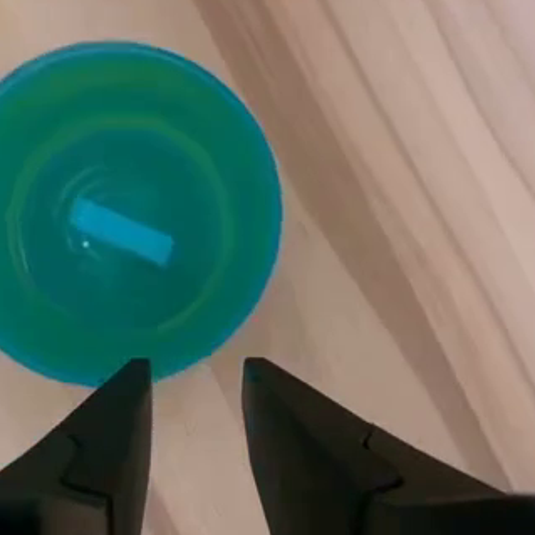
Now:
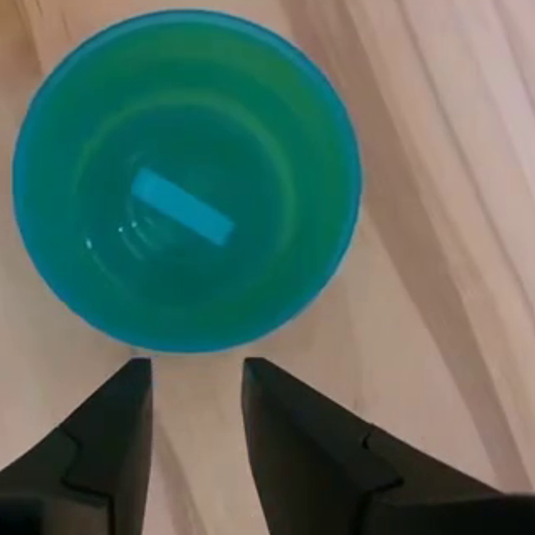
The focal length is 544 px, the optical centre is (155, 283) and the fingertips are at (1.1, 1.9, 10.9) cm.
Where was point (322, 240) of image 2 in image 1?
[258, 243]
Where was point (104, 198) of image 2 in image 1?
[42, 231]
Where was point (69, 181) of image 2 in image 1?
[3, 222]
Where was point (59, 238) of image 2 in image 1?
out of view
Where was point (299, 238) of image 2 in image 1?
[238, 246]
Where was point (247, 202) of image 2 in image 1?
[184, 217]
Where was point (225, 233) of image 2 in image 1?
[166, 251]
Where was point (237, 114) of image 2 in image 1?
[163, 132]
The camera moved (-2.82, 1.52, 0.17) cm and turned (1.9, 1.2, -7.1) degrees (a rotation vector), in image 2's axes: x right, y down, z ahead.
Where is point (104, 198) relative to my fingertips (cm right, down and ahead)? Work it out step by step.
Match in image 1: (42, 231)
Lens distortion: small
Corrected for the turn = (42, 231) rotated by (-1.9, -1.2, 7.1) degrees = (37, 235)
Shift in x = 37 − 104 = -67 px
Pixels from centre = 37 − 155 = -118 px
Depth = (focal length × move right − pixels from centre × move ahead) / shift = (544 × (-2.82) − (-118) × 0.17) / (-67) = (-1534.08 − (-20.06)) / (-67) = -1514.02 / (-67) = 22.6 cm
Right of the camera = (x − centre x) × depth / focal length = (104 − 155) × 22.6 / 544 = -2.1 cm
Down from the camera = (y − centre y) × depth / focal length = (198 − 283) × 22.6 / 544 = -3.5 cm
Offset = (right, down, depth) − fingertips = (-2.1, -3.5, 22.6) − (1.1, 1.9, 10.9) = (-3.2, -5.4, 11.7) cm
Would the fingertips close on that exact spot? no
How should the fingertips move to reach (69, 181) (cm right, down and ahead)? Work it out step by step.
Match in image 1: (3, 222)
Lens distortion: small
Corrected for the turn = (3, 222) rotated by (-1.9, -1.2, 7.1) degrees = (-1, 221)
Shift in x = -1 − 69 = -70 px
Pixels from centre = -1 − 155 = -156 px
Depth = (focal length × move right − pixels from centre × move ahead) / shift = (544 × (-2.82) − (-156) × 0.17) / (-70) = (-1534.08 − (-26.52)) / (-70) = -1507.56 / (-70) = 21.5 cm
Right of the camera = (x − centre x) × depth / focal length = (69 − 155) × 21.5 / 544 = -3.4 cm
Down from the camera = (y − centre y) × depth / focal length = (181 − 283) × 21.5 / 544 = -4.0 cm
Offset = (right, down, depth) − fingertips = (-3.4, -4.0, 21.5) − (1.1, 1.9, 10.9) = (-4.5, -5.9, 10.6) cm
Would the fingertips close on that exact spot? no
